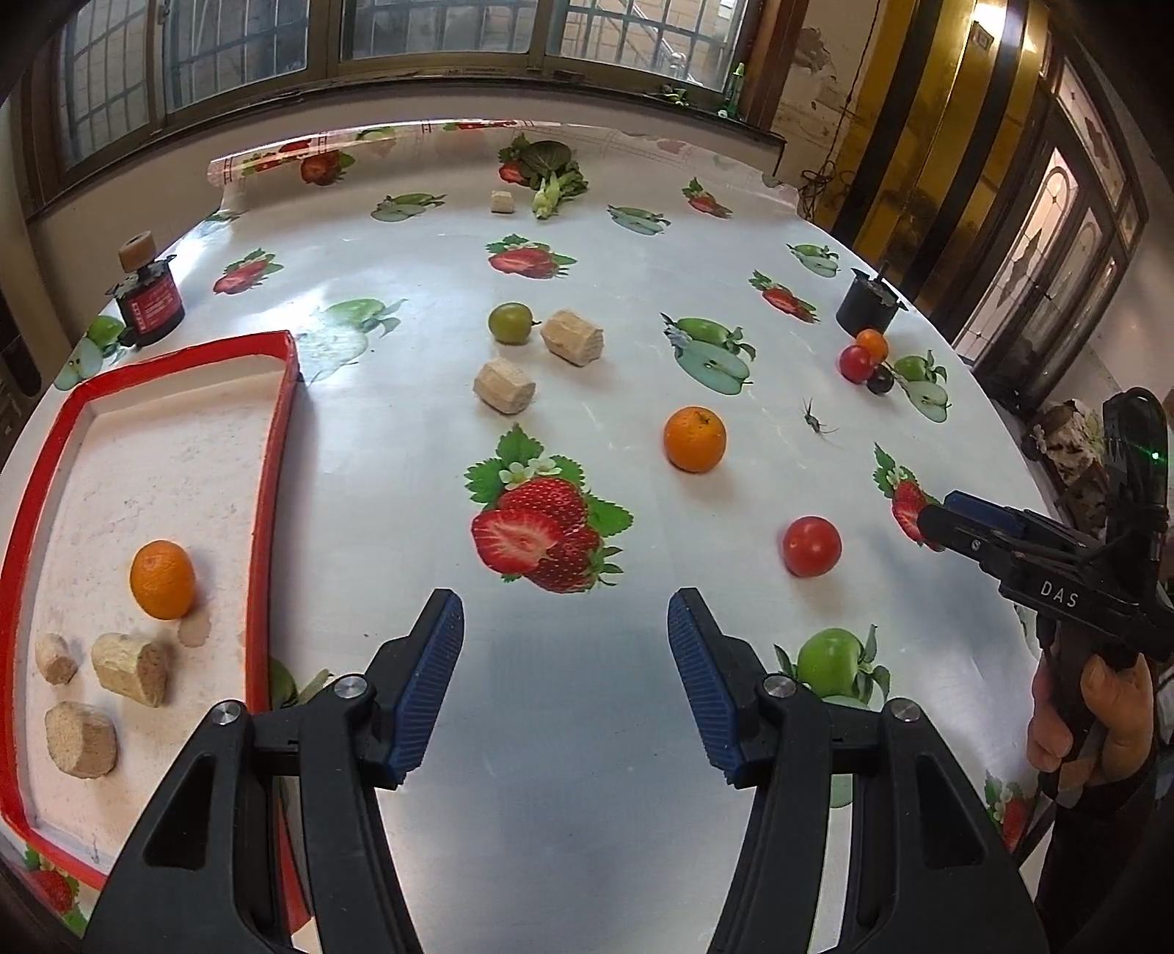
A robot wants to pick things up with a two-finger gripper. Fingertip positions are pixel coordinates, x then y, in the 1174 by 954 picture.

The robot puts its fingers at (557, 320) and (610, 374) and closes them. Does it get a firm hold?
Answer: Yes

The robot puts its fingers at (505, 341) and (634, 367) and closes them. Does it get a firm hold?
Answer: No

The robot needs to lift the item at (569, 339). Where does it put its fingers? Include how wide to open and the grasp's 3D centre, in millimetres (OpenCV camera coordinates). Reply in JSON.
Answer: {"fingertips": [[522, 359], [616, 335]], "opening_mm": 70, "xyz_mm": [5, -85, 275]}

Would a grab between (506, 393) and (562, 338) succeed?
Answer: No

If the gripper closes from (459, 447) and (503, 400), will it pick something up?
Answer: No

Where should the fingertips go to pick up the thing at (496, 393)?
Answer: [[462, 374], [547, 424]]

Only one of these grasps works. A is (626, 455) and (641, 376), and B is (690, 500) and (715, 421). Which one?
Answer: B

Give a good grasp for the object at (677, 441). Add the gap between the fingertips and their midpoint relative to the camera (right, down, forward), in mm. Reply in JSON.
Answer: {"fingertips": [[634, 430], [742, 466]], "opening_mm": 64, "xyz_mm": [68, -18, 237]}

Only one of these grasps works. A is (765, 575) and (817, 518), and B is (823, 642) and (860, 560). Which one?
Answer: A

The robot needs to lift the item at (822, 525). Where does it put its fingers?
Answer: [[773, 516], [833, 594]]

